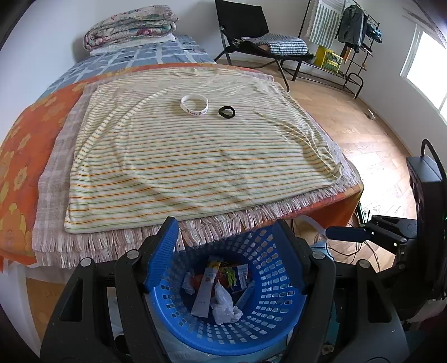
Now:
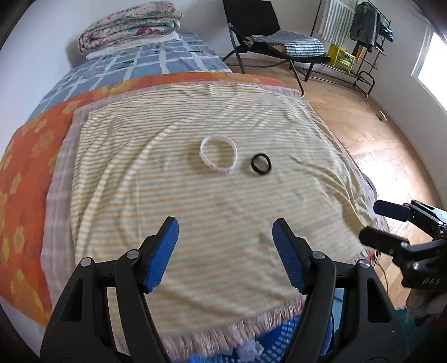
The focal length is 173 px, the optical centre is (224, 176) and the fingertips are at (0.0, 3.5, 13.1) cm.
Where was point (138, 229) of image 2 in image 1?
[128, 146]
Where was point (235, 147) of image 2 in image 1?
[207, 101]
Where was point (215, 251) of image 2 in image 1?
[183, 157]
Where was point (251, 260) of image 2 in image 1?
[212, 167]
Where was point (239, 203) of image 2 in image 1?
[206, 132]
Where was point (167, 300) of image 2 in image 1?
[137, 192]
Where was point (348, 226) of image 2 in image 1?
[310, 164]
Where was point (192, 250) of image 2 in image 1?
[164, 156]
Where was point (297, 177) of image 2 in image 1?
[258, 123]
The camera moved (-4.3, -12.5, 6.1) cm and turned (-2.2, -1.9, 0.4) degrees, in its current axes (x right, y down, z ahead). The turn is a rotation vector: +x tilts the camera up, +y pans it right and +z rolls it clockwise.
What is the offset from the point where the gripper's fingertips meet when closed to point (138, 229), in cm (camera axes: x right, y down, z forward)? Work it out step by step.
Same point in image 1: (128, 146)
Lens distortion: too large to triangulate
Estimated depth ≈ 18.8 cm
Right of the camera ≈ -10.6 cm
Down from the camera ≈ 6.7 cm
Offset = (right, down, depth) - fingertips = (-10.6, 6.7, 18.8) - (0.0, 3.5, 13.1) = (-10.6, 3.2, 5.7) cm
If I closed now, would that point be between the fingertips? no
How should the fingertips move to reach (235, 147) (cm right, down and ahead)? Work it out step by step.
Same point in image 1: (207, 101)
Lens distortion: too large to triangulate
Estimated depth ≈ 28.1 cm
Right of the camera = (x - centre x) * depth / focal length = (235 - 224) * 28.1 / 173 = 1.8 cm
Down from the camera = (y - centre y) * depth / focal length = (147 - 176) * 28.1 / 173 = -4.7 cm
Offset = (right, down, depth) - fingertips = (1.8, -4.7, 28.1) - (0.0, 3.5, 13.1) = (1.8, -8.2, 15.0) cm
If I closed now, would that point be between the fingertips? no
